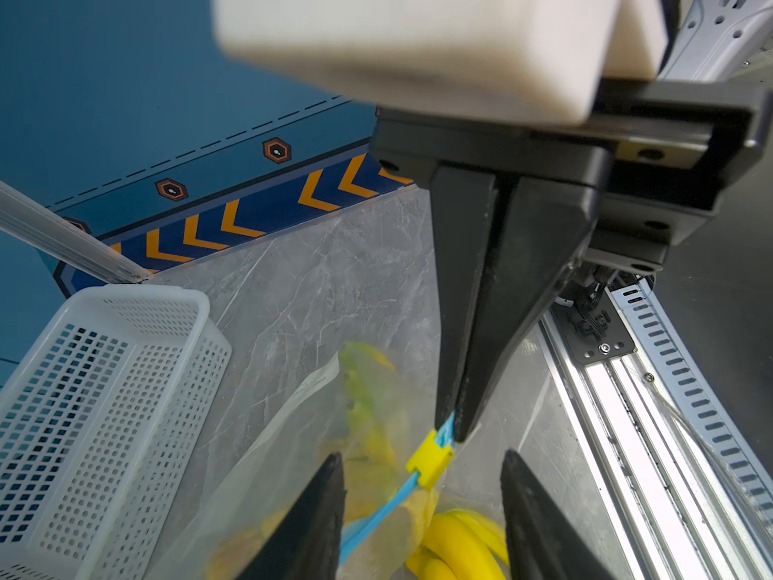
(1) How far is the banana seen at (451, 540) in front of your fingers, counting only the direction they point?
Solution: 9.2 centimetres
(2) how much sideways and how much vertical for the gripper to target the banana seen at (451, 540)
Solution: 2.3 centimetres right; 21.7 centimetres down
